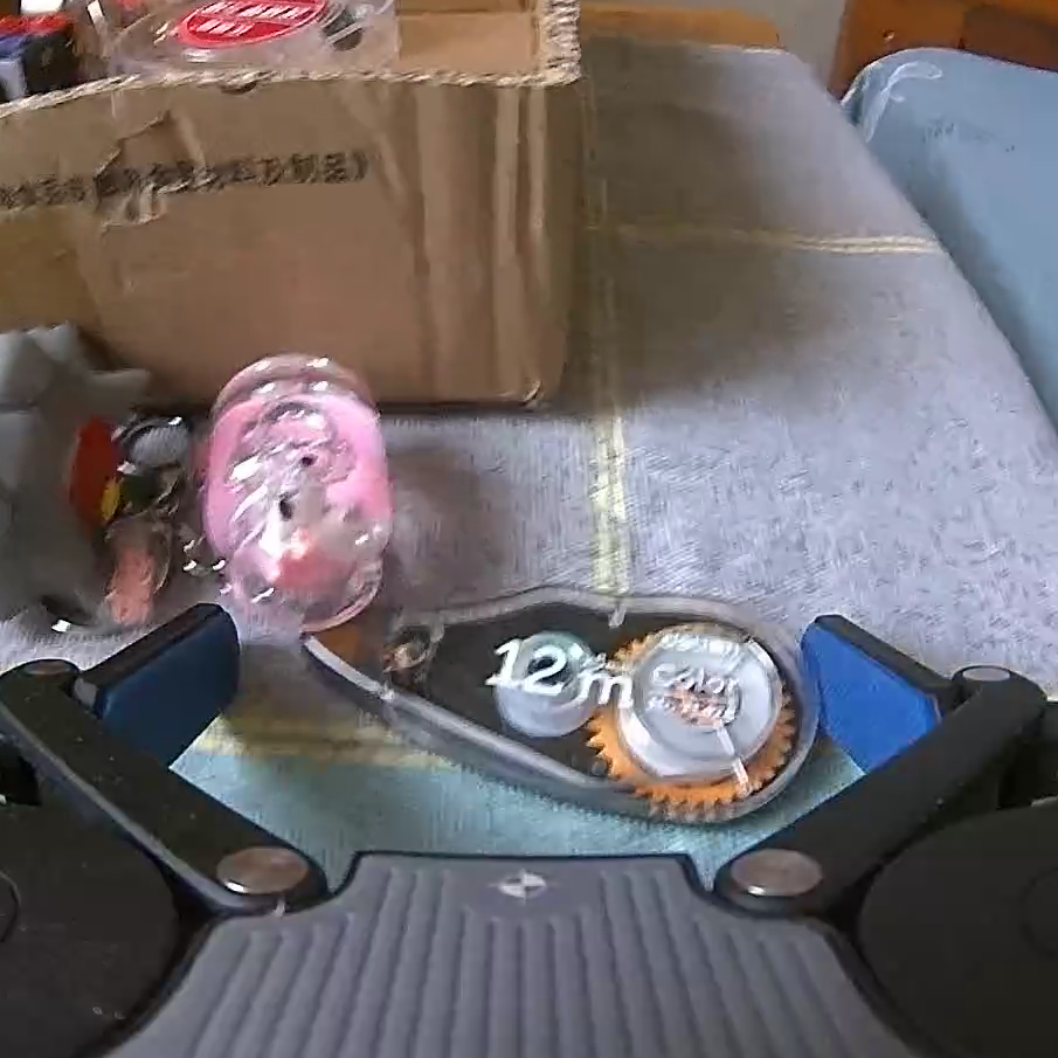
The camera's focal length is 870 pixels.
gripper opening for the pink keychain at (x=295, y=492): 0.033 m.
range to the pink keychain at (x=295, y=492): 0.143 m.
estimated depth of the red label at (x=269, y=12): 0.219 m.
